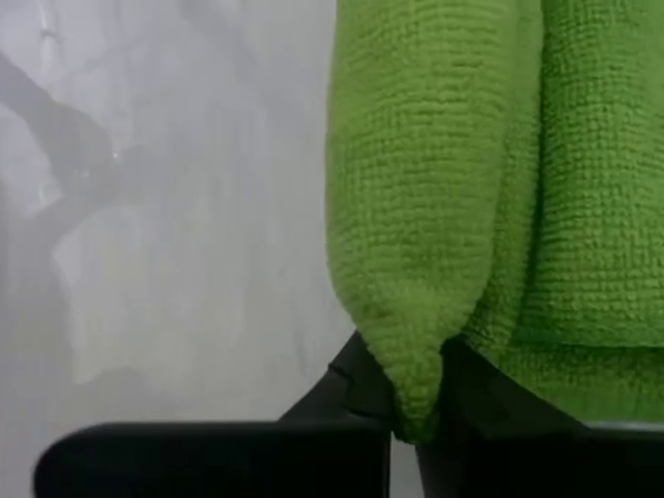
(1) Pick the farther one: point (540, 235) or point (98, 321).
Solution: That's point (98, 321).
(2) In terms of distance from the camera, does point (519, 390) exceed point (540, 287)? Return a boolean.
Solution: False
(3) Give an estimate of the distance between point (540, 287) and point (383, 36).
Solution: Just about 6.2 cm.
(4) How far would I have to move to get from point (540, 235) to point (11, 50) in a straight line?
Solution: I'd say 20.9 cm.
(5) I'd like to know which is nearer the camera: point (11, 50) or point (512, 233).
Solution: Point (512, 233) is nearer.
